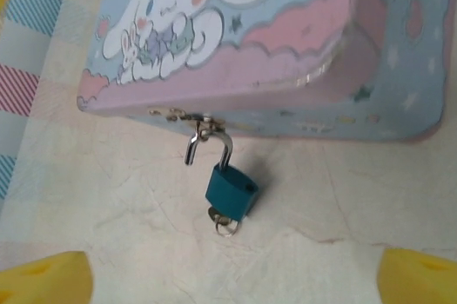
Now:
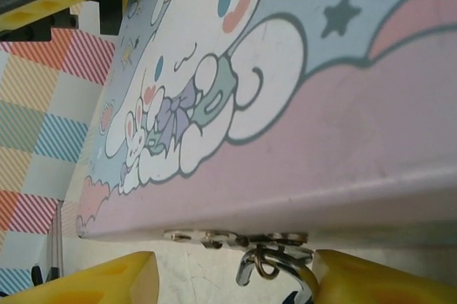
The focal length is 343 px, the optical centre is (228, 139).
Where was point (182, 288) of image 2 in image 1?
[152, 217]
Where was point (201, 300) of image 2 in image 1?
[171, 213]
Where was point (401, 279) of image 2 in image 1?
on the gripper
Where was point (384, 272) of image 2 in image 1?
on the gripper
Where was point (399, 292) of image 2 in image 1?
on the gripper
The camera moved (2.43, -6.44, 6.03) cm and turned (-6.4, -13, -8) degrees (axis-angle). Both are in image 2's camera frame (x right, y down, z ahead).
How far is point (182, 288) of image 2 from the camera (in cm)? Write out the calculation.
Match in image 1: (152, 217)
Lens distortion: small
Corrected for the turn = (152, 217) rotated by (6.4, 13, 8) degrees = (224, 171)
Shift in y = 171 - 288 = -117 px
Pixels from centre = 171 - 139 = 32 px
Depth = (focal length · move down - pixels from centre · move ahead) / shift = (343 · (-6.44) - 32 · 6.03) / (-117) = (-2208.92 - 192.96) / (-117) = -2401.88 / (-117) = 20.5 cm
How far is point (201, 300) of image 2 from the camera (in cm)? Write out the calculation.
Match in image 1: (171, 213)
Lens distortion: small
Corrected for the turn = (171, 213) rotated by (6.4, 13, 8) degrees = (243, 170)
Shift in y = 170 - 300 = -130 px
Pixels from centre = 170 - 139 = 31 px
Depth = (focal length · move down - pixels from centre · move ahead) / shift = (343 · (-6.44) - 31 · 6.03) / (-130) = (-2208.92 - 186.93) / (-130) = -2395.85 / (-130) = 18.4 cm
